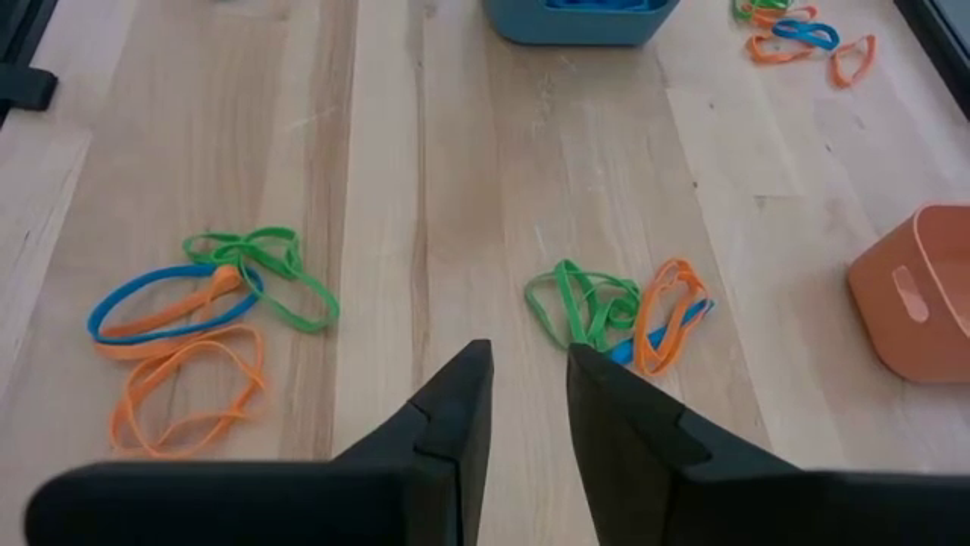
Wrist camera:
How far must the end effector travel sideways and vertically to aim directly at the teal basket @ [547, 31] in millimetres?
33 millimeters to the right; 96 millimeters up.
The orange basket @ [911, 272] — left of the gripper or not?
No.
The teal basket @ [547, 31] — how far ahead of the fingertips along the approach axis in millimetres?
300 millimeters.
Given the gripper's current pointing direction, how far ahead of the fingertips is the orange basket @ [911, 272] in millimetres?
167 millimeters.
